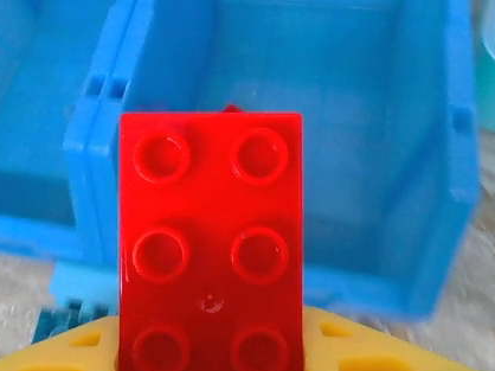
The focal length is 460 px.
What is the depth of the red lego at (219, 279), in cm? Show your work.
Actual span ≈ 2.8 cm
Edges: (121, 279), (301, 279)
Apparent span = 301 − 121 = 180 px
Depth = focal length × actual span ÷ apparent span = 460 × 2.8 ÷ 180 = 7.2 cm
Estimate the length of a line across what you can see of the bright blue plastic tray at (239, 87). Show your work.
Actual span ≈ 16.0 cm
Edges: (88, 79), (472, 100)
Apparent span = √((472 − 88)² + (100 − 79)²) = 385 px
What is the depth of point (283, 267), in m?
0.069
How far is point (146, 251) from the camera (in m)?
0.072
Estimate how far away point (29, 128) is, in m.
0.337
